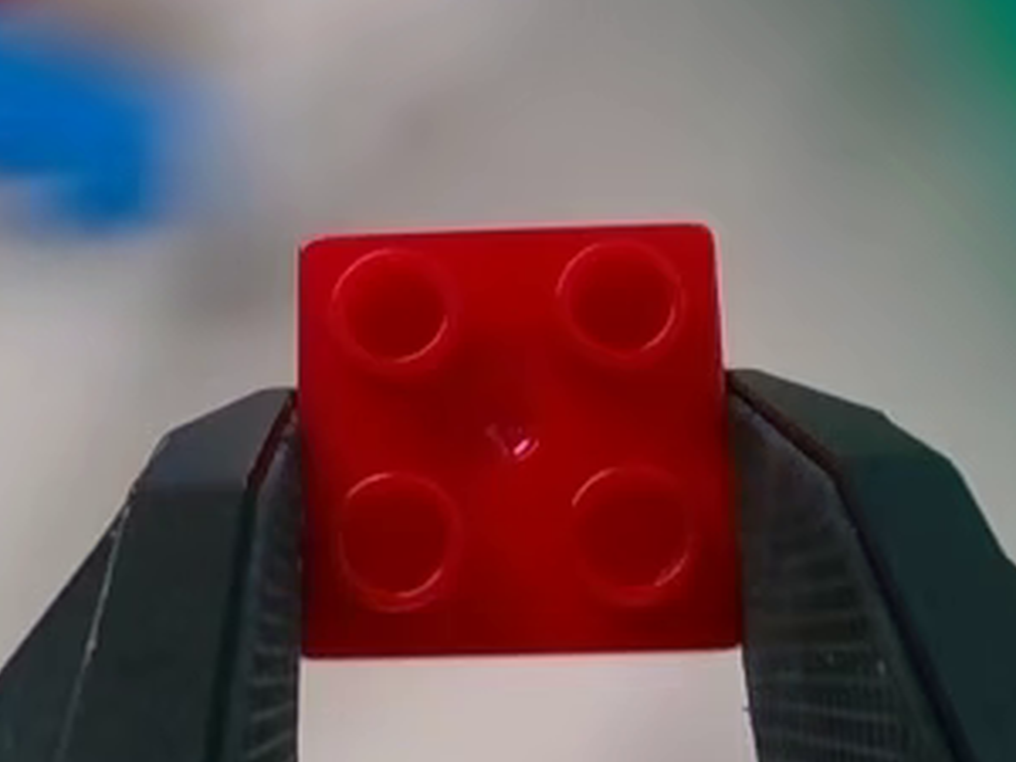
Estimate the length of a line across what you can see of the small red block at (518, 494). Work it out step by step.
Physical size ~ 3.0 cm
Opposite edges: (511, 227), (523, 654)
Apparent size = sqrt((523 - 511)**2 + (654 - 227)**2) = 427 px
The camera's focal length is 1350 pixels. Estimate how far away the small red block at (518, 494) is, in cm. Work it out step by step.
Distance = focal length * physical size / apparent size = 1350 * 3.0 / 427 = 9.5 cm
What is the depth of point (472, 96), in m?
0.159
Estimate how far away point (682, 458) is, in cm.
9.3
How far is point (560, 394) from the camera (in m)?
0.095
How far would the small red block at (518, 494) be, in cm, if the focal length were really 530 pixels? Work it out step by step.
Distance = focal length * physical size / apparent size = 530 * 3.0 / 427 = 3.7 cm
